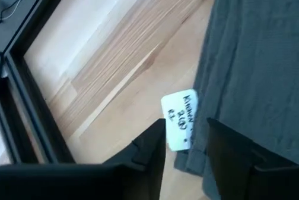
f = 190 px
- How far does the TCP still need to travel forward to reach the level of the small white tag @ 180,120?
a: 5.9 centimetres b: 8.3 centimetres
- a
